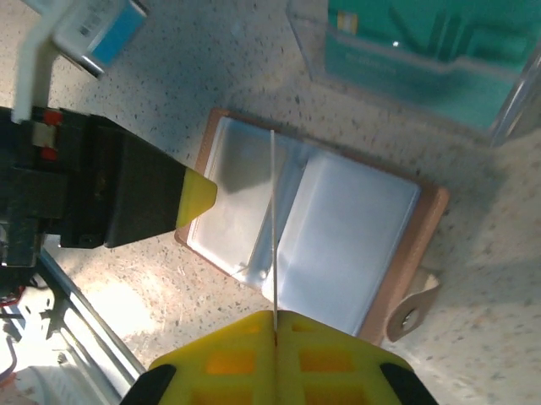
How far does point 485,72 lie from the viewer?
12.7cm

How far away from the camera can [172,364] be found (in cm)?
6.3

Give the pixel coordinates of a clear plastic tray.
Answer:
(516, 101)

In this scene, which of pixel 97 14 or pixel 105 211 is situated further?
pixel 105 211

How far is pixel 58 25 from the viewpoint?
0.453 feet

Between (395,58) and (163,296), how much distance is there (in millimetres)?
235

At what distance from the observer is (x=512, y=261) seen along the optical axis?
0.146m

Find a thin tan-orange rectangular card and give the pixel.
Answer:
(272,211)

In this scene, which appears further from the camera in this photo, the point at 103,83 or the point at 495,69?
the point at 103,83

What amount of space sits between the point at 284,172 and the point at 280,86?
56 millimetres

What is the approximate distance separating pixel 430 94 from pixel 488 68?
0.083 feet

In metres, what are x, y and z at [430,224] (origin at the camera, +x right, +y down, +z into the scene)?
(0.076, 0.009, 0.157)

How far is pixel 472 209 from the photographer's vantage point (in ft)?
0.503

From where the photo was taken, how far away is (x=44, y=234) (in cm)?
14.2

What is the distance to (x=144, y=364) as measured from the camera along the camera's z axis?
0.285m

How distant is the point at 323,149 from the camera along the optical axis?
0.609ft

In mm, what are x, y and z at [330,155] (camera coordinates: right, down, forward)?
(32, -27, 180)

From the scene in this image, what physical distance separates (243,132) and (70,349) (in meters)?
0.312

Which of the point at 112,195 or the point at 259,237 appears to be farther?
the point at 259,237
